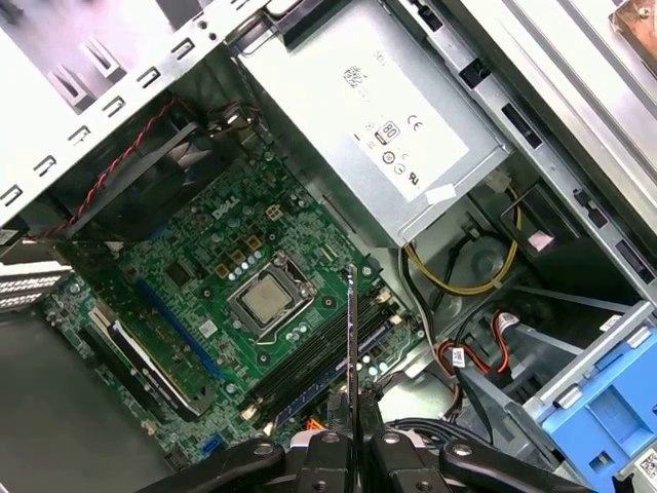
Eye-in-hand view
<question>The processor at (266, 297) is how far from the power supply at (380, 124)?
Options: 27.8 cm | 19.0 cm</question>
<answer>19.0 cm</answer>
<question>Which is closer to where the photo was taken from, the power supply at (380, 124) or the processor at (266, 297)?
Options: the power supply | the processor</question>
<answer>the power supply</answer>
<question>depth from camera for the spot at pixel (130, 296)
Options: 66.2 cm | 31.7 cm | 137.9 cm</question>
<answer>31.7 cm</answer>
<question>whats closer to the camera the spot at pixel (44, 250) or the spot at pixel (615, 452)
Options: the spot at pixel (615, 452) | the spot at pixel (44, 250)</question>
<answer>the spot at pixel (615, 452)</answer>
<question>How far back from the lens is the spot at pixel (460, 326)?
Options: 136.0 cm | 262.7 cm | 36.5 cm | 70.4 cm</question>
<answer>36.5 cm</answer>
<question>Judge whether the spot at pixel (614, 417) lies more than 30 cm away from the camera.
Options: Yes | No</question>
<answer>No</answer>
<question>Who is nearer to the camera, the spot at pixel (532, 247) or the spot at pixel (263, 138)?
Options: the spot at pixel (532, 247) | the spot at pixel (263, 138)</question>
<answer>the spot at pixel (532, 247)</answer>
